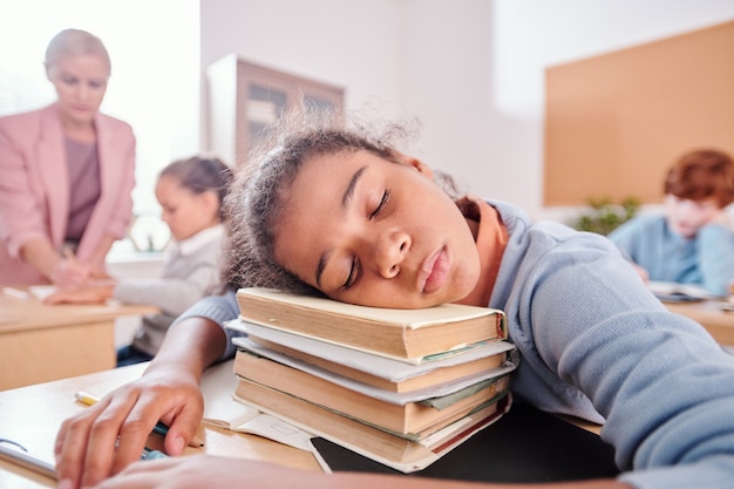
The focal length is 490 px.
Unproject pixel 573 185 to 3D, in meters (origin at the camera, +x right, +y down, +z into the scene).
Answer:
(1.34, -0.38, 3.17)

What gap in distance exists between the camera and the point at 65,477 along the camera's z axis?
0.35 meters

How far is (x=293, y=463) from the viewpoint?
1.27 ft

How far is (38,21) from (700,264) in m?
2.58

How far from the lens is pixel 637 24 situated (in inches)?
115

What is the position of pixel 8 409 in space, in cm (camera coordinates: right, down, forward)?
(-36, 16, 49)

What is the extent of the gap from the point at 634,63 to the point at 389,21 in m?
2.16

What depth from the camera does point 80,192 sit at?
67cm

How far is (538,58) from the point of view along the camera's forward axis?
3.32 metres

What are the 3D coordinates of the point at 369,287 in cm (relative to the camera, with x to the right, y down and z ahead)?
(0, 5, 56)

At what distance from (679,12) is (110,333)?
3282 mm

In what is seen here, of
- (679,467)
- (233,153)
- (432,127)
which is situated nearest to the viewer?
(679,467)

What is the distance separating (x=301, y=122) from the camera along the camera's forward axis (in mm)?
725

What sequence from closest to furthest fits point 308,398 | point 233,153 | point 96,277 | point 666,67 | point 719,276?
point 308,398
point 96,277
point 233,153
point 719,276
point 666,67

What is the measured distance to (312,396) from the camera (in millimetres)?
439

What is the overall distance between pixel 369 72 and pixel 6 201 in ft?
3.33

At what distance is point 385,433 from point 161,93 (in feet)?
1.60

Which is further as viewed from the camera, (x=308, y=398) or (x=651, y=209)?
(x=651, y=209)

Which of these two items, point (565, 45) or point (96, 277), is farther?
point (565, 45)

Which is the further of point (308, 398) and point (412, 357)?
point (308, 398)

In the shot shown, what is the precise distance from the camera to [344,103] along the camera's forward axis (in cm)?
98

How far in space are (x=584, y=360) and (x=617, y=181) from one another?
2.99 metres

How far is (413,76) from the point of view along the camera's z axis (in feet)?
10.8
